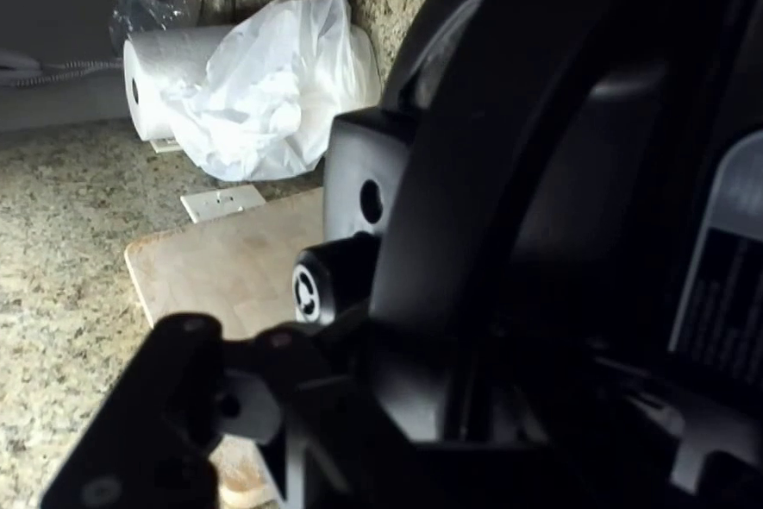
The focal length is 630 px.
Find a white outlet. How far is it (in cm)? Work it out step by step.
Location: (217, 198)
Edges: (186, 209), (259, 195)
Size in pixels = √((259 - 186)² + (209 - 195)²) = 74 px
Actual size ≈ 10.8 cm
Depth = focal length · actual size / size in pixels = 630 · 10.8 / 74 = 91.9 cm
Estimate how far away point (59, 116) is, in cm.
113.6
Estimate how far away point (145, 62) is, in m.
0.943
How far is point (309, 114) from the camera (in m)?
0.872
